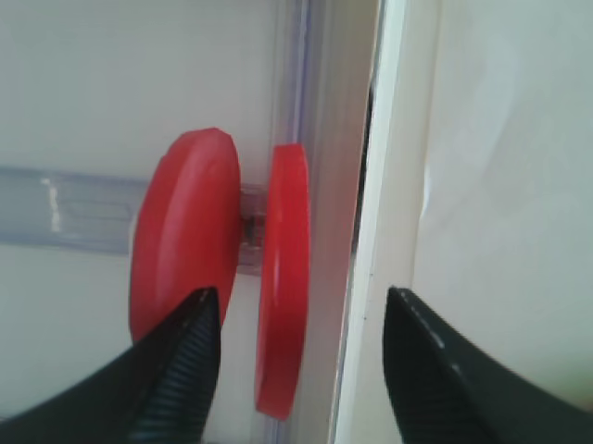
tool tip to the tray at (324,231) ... 6.8 cm.
